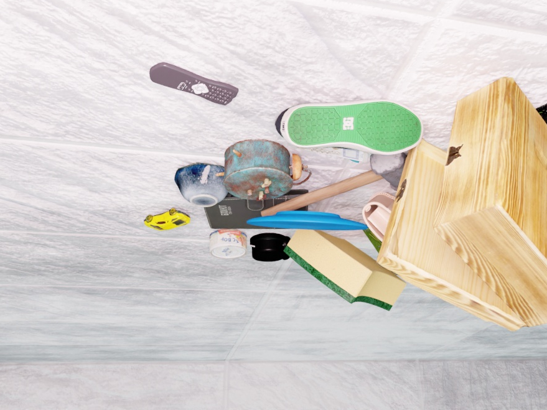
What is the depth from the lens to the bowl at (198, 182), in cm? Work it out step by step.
Edges: (174, 180), (223, 180)
Real span across the view: about 8.9 cm
Span in pixels = 223 - 174 = 49 px
Focal length: about 570 px
Depth = focal length * real span / span in pixels = 570 * 8.9 / 49 = 103.5 cm
